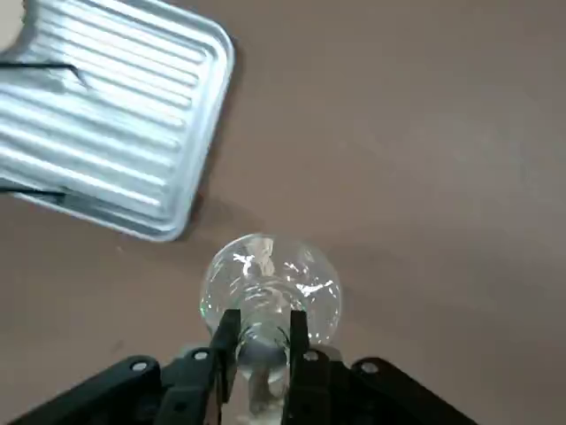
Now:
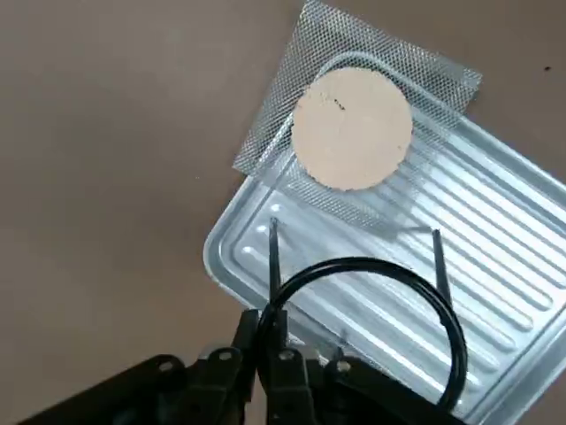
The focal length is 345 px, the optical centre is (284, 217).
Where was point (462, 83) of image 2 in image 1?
out of view
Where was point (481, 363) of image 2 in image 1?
[161, 166]
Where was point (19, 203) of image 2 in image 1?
out of view
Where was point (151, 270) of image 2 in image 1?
out of view
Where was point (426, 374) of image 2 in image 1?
[126, 188]
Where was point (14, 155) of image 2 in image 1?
out of view
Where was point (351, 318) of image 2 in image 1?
[55, 161]
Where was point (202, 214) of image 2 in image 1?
out of view
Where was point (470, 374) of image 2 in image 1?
[156, 178]
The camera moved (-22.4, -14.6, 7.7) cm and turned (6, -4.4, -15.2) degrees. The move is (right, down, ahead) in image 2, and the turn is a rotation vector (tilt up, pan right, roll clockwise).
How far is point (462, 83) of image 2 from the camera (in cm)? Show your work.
In image 1: out of view, so can't triangulate
Depth ~ 23.7 cm
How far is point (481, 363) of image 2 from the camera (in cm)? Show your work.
In image 1: (161, 166)
Lens distortion: small
Corrected for the turn = (161, 166) rotated by (-6, 4.4, 15.2) degrees = (204, 177)
Shift in x = 204 - 481 = -277 px
Pixels from centre = 204 - 284 = -80 px
Depth = (focal length * move right - pixels from centre * move ahead) / shift = (345 * (-22.4) - (-80) * 7.7) / (-277) = (-7728 - (-616)) / (-277) = -7112 / (-277) = 25.7 cm
